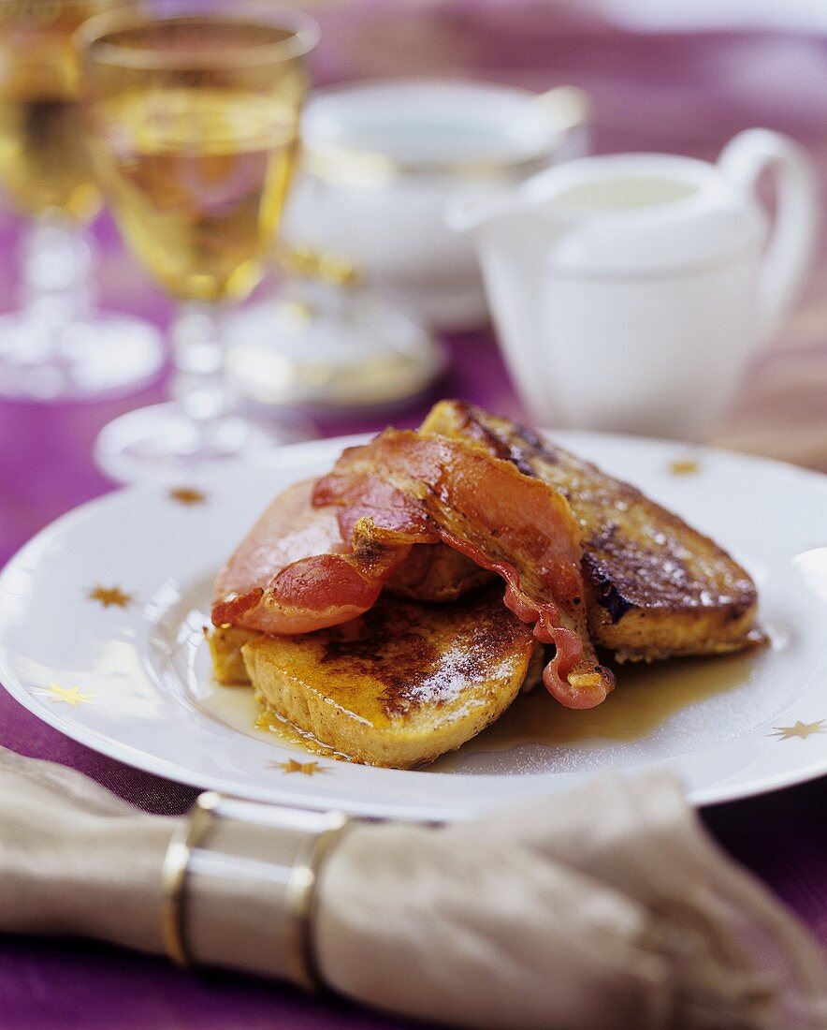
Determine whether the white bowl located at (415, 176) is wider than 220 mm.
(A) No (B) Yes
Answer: A
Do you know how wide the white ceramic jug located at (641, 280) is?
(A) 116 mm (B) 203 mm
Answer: A
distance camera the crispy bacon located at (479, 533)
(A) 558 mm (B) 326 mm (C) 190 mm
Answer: A
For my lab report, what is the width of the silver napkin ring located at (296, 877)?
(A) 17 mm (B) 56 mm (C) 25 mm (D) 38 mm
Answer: D
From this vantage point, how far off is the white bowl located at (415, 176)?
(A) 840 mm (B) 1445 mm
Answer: A
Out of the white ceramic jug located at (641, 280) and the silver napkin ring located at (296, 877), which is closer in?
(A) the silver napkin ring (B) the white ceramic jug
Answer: A
